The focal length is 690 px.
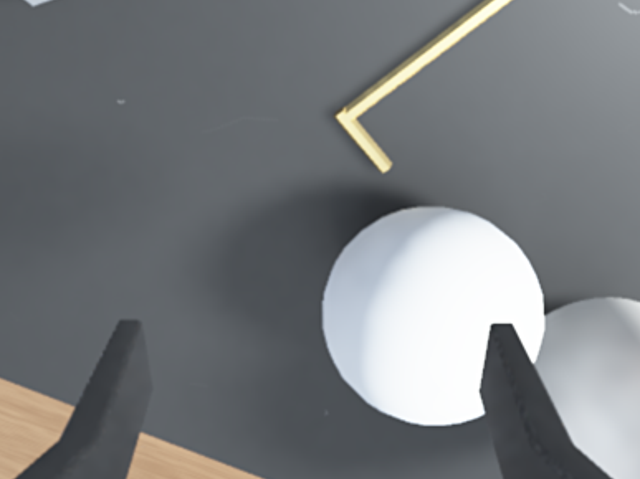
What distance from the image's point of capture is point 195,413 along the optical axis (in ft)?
0.92

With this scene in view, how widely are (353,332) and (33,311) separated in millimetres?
130

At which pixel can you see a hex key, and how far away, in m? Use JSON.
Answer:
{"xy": [415, 65], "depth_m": 0.204}

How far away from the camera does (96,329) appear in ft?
0.84

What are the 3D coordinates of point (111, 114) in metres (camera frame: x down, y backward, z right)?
(-0.039, -0.214, -0.065)

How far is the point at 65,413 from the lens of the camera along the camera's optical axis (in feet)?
4.97

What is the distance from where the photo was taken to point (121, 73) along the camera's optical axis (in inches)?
8.16

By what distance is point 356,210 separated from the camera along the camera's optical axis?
0.23m

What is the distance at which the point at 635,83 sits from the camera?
21.2 centimetres

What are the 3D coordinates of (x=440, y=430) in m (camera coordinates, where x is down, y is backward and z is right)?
(0.080, -0.289, 0.051)

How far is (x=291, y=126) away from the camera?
21.7 centimetres

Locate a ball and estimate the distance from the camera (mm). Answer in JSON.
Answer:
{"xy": [425, 311], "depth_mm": 182}

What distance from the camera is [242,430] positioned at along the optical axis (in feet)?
0.94
